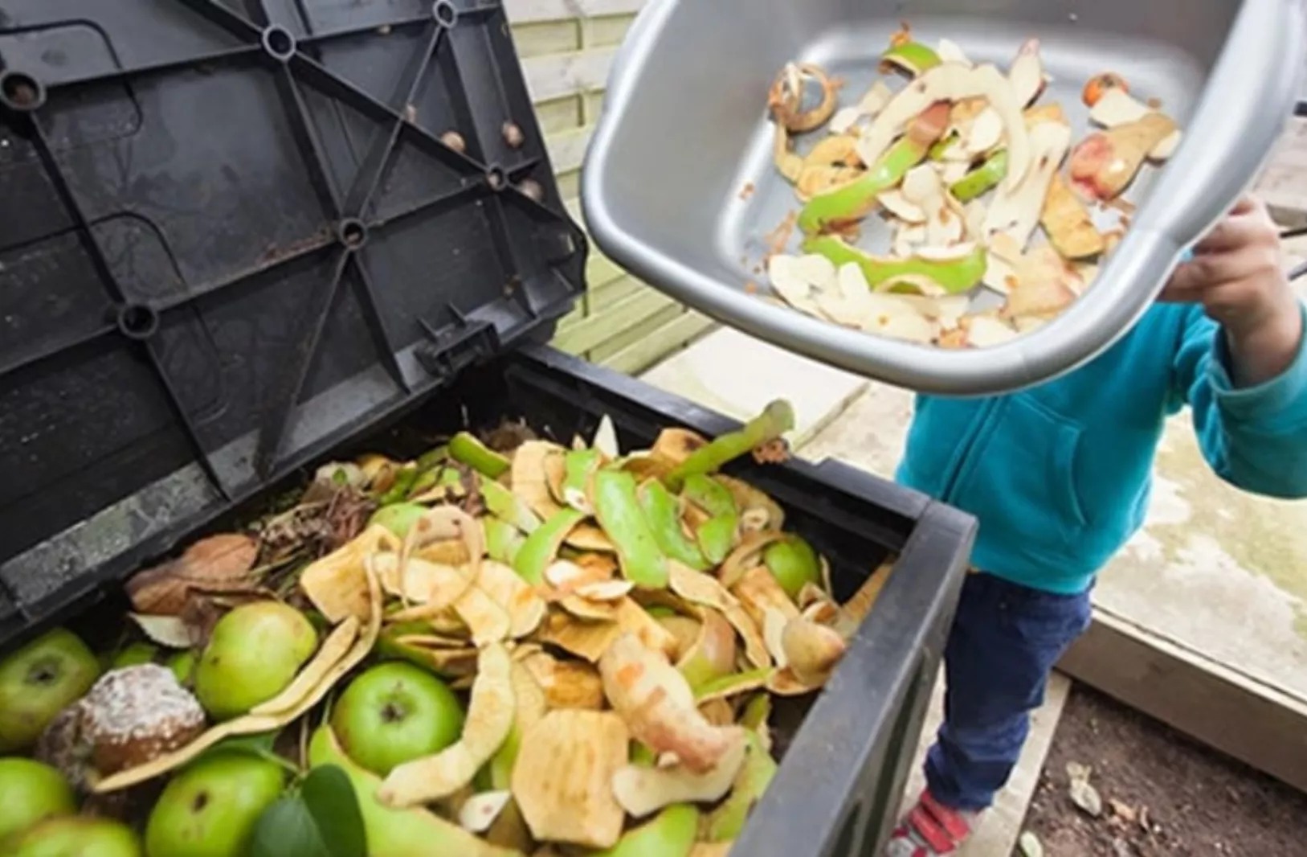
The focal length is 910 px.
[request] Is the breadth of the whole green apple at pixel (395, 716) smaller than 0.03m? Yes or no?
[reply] no
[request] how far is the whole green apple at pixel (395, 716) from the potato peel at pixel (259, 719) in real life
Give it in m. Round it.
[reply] 0.07m
